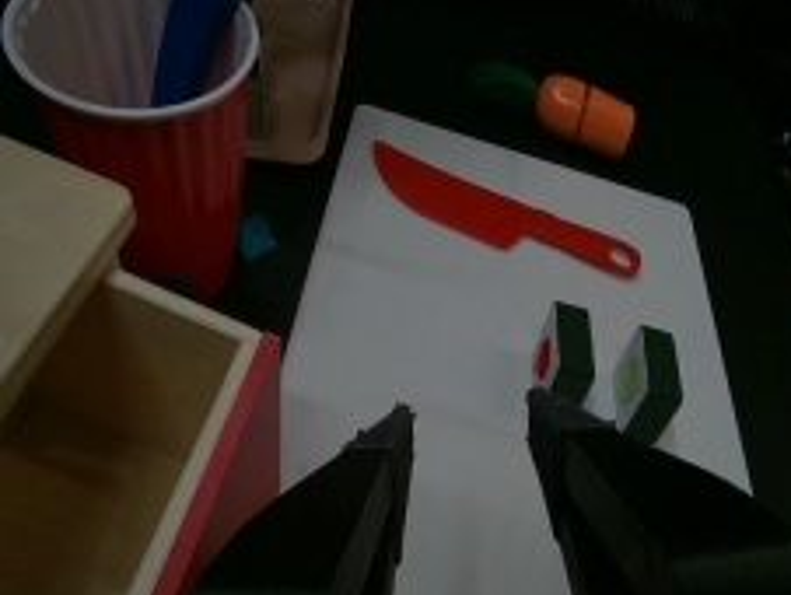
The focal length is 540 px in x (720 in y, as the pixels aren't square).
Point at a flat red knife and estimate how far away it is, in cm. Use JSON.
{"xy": [488, 208], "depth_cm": 38.5}
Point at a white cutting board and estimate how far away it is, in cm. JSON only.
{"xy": [421, 341], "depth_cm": 32.1}
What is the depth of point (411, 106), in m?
0.433
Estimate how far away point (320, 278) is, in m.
0.327
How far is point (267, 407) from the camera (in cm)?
19.0
